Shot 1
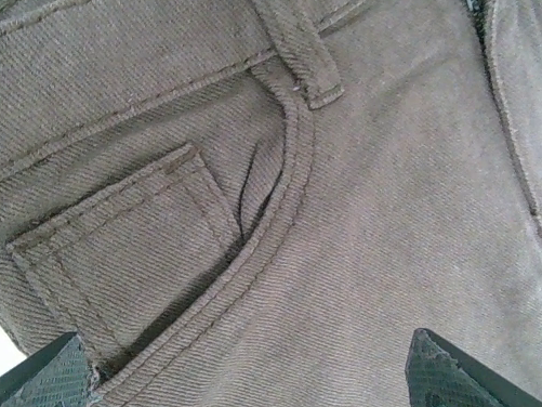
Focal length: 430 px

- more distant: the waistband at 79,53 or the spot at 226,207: the spot at 226,207
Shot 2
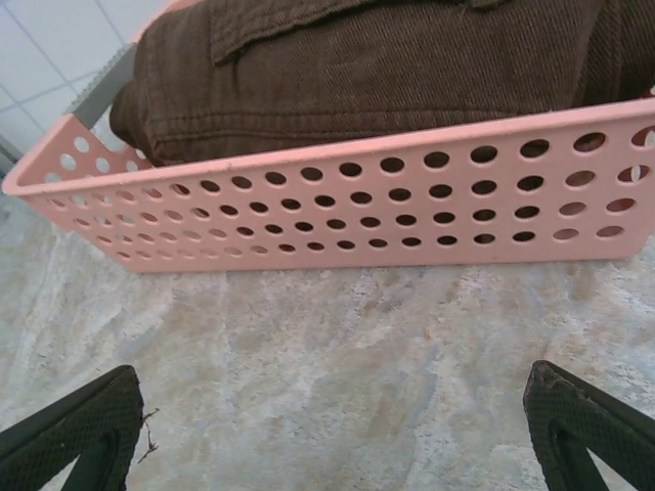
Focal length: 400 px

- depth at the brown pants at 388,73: 0.147 m
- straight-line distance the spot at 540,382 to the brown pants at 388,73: 0.114 m
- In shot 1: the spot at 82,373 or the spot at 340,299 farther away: the spot at 340,299
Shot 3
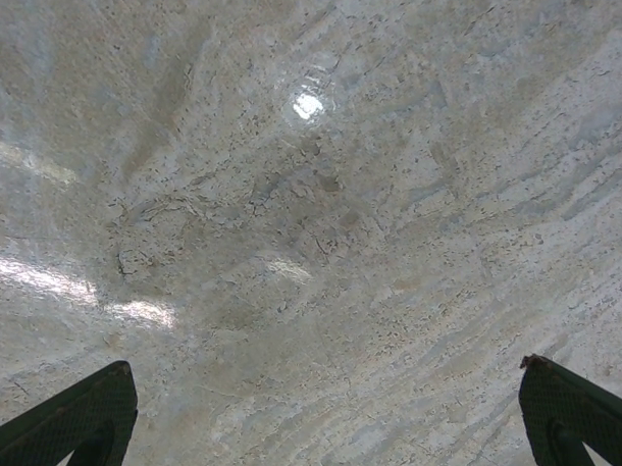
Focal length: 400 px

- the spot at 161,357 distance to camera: 0.128 m
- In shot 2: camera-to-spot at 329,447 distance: 0.156 m
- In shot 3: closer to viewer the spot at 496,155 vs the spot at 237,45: the spot at 237,45
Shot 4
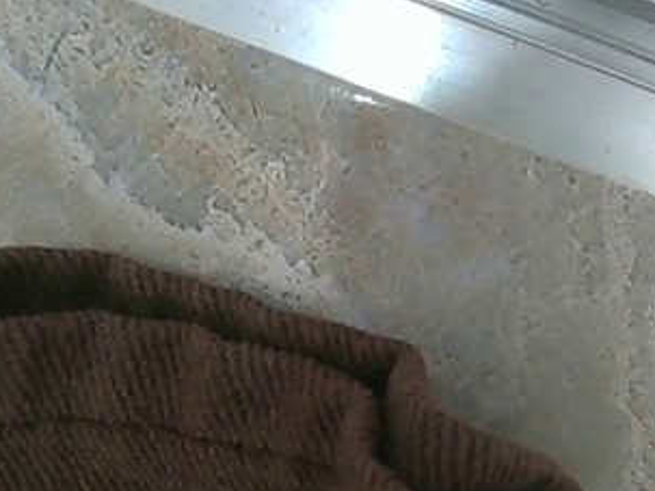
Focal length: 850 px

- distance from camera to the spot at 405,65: 0.086 m
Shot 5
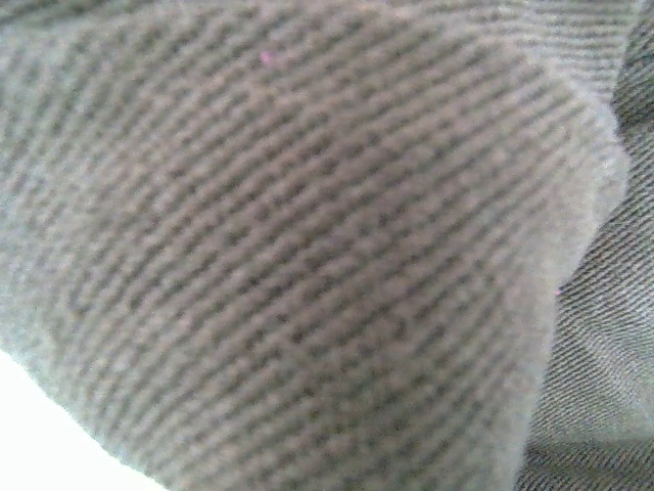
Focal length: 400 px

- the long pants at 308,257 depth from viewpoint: 0.051 m
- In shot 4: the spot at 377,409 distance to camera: 0.088 m
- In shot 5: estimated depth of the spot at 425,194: 0.051 m
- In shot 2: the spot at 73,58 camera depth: 0.393 m
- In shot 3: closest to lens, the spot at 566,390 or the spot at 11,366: the spot at 566,390
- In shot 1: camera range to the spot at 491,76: 0.175 m
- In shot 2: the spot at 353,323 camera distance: 0.186 m
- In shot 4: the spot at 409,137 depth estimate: 0.087 m
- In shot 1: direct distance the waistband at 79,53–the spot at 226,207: 0.058 m
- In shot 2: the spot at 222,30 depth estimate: 0.175 m
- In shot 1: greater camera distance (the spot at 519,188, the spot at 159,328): the spot at 519,188
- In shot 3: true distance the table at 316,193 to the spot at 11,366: 0.103 m
